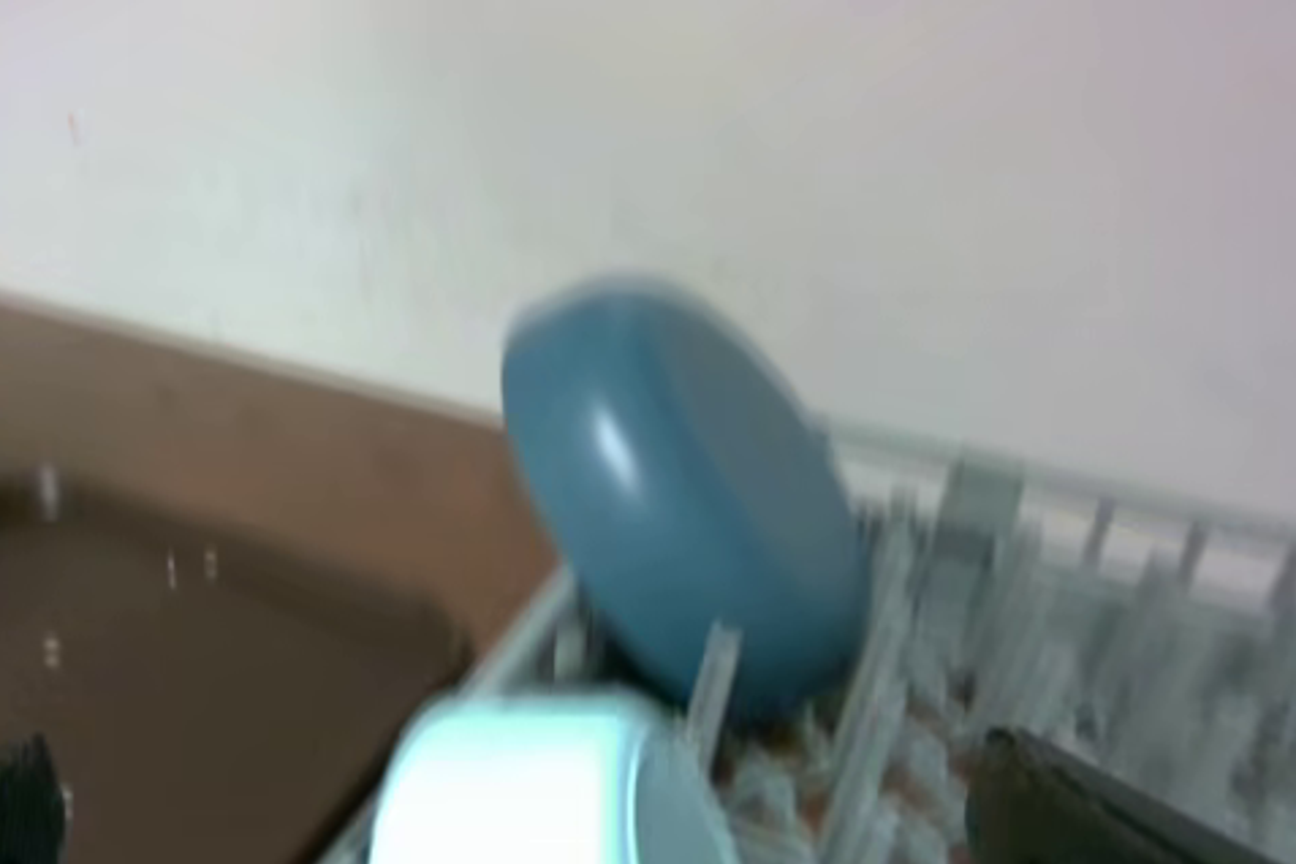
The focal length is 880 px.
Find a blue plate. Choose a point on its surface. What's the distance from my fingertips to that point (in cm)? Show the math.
Where the fingertips would meet: at (518, 809), depth ≈ 9.5 cm
Blue plate: at (672, 452), depth ≈ 30.2 cm
Forward = object depth - fingertip depth = 30.2 - 9.5 = 20.7 cm
Right of the fingertips ≈ 5.2 cm
Down from the fingertips ≈ -4.6 cm
Distance = sqrt(forward^2 + right^2 + down^2) = sqrt(20.7^2 + 5.2^2 + (-4.6)^2) = 21.8 cm
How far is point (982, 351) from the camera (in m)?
0.54
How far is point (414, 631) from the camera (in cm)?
41.7
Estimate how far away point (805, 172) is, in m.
0.54
